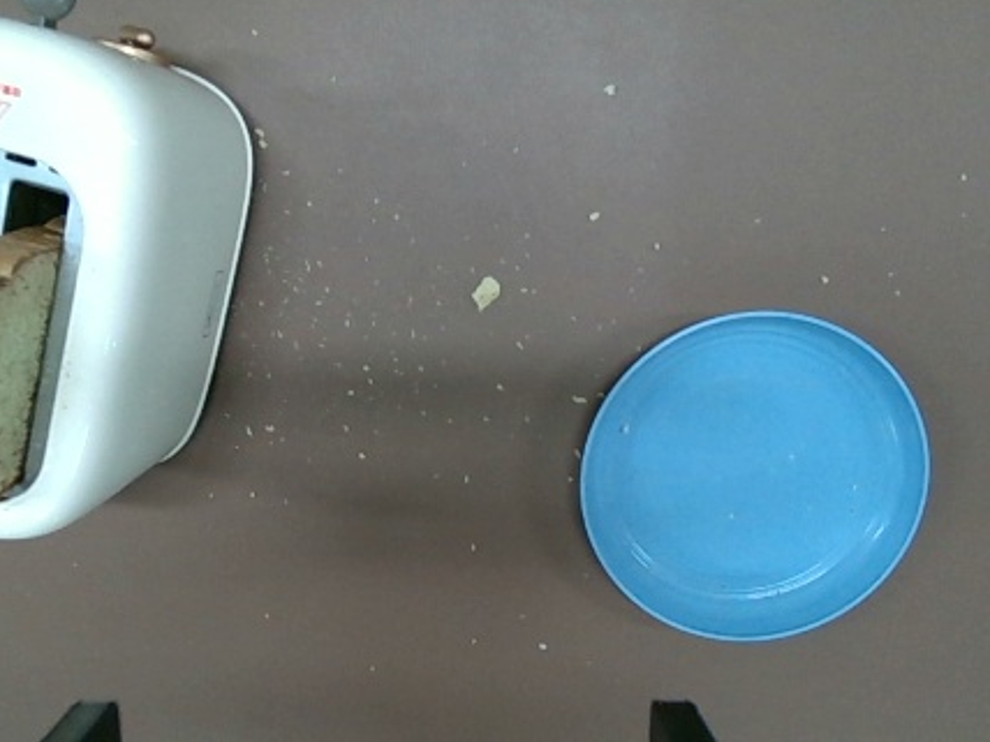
Does moving the blue plate at column 757, row 454 to where the toaster is mean moving it farther from the camera or closer to the camera? Answer: Closer.
Which lateral direction should the end effector move to line up with the toaster? Answer: Left.
With the gripper fixed, is moving the blue plate at column 757, row 454 to the right what it would take to align them? Answer: No.
Tell me whether the blue plate at column 757, row 454 needs to go down or up in the image to reach the toaster. Answer: Up.
